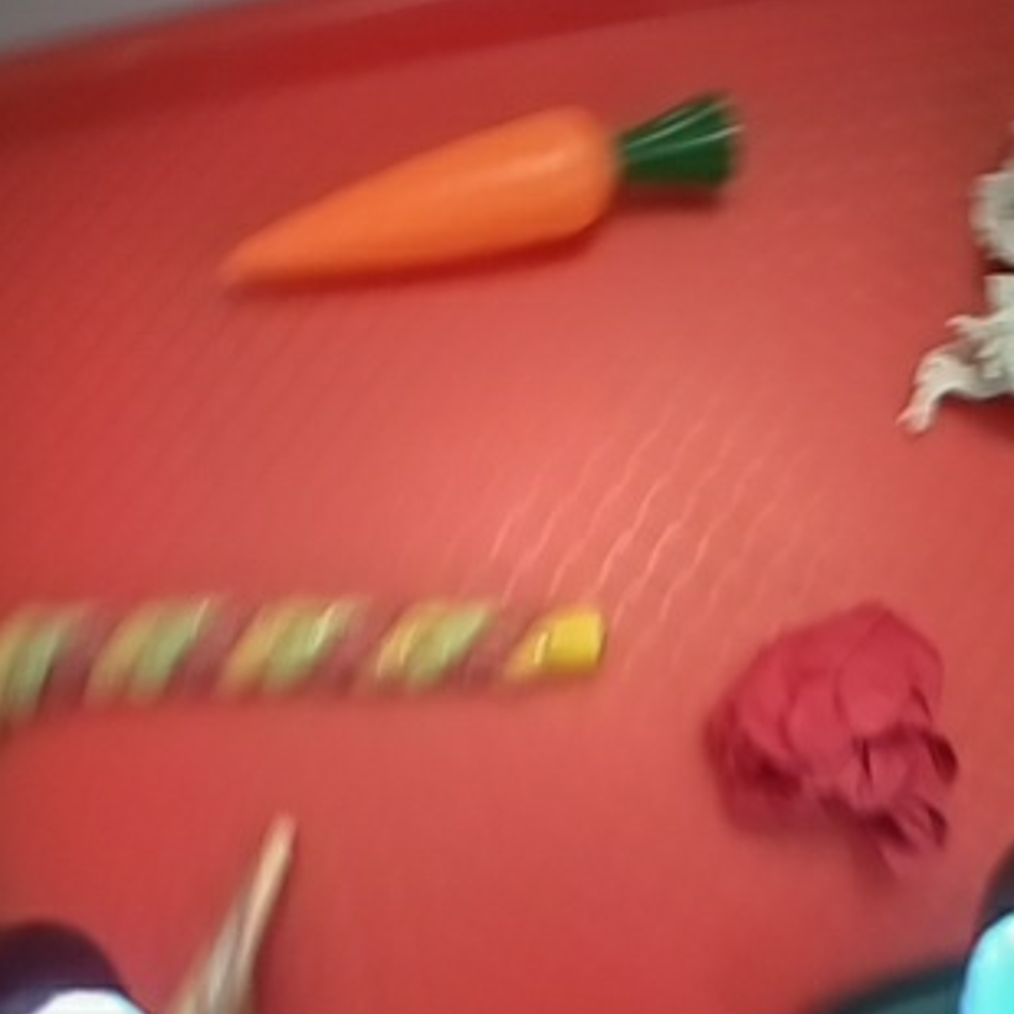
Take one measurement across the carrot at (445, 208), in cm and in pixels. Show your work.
True span ≈ 13.1 cm
Endpoints: (228, 278), (732, 118)
Span in the image = √((732 - 228)² + (278 - 118)²) = 529 px
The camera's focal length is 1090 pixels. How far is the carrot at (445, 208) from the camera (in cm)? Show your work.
Distance = focal length · true span / span in the image = 1090 · 13.1 / 529 = 27.0 cm
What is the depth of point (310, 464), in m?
0.262
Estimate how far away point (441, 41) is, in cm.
28.9
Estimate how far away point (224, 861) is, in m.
0.239
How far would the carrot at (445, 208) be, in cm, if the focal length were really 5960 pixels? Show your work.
Distance = focal length · true span / span in the image = 5960 · 13.1 / 529 = 147.6 cm
